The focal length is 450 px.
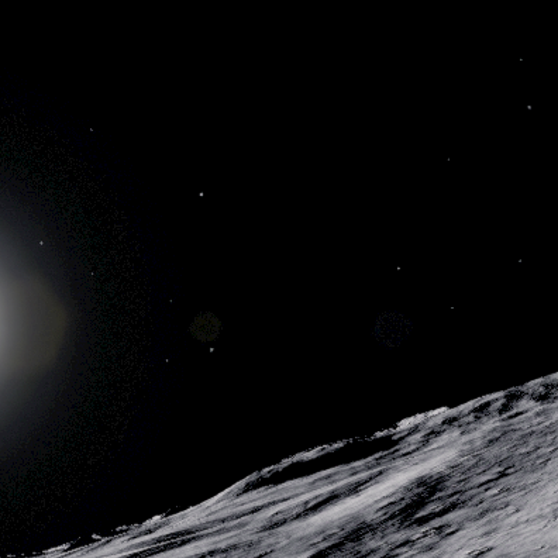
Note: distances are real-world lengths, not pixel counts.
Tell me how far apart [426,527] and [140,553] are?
41123mm

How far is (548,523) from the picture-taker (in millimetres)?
16629

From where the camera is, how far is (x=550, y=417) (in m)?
48.4

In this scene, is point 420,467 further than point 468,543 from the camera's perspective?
Yes

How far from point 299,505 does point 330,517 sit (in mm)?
19555

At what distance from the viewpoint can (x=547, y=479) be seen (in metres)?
23.7

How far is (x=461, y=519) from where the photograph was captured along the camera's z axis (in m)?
21.5

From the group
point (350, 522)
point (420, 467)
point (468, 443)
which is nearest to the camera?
point (350, 522)

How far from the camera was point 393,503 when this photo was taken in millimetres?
29897

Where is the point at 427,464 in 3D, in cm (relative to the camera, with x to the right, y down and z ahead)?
(1547, 1971, 4445)

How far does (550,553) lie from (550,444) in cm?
2176

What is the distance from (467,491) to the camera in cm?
2668

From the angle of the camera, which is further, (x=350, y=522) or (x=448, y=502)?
(x=350, y=522)

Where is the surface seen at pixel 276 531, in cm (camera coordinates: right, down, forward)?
(-15, 2241, 3683)

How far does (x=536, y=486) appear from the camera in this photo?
23057 millimetres

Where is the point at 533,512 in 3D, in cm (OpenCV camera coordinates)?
(1145, 1067, 1891)

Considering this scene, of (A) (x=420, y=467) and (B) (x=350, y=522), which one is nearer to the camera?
(B) (x=350, y=522)

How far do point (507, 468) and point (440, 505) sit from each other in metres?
6.68

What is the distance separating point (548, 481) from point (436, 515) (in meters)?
6.38

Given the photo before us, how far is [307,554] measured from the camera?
23952mm

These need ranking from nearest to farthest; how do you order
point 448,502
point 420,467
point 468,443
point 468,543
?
point 468,543, point 448,502, point 420,467, point 468,443

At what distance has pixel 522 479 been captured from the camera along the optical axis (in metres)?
25.2

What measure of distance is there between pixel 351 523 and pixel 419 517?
565cm
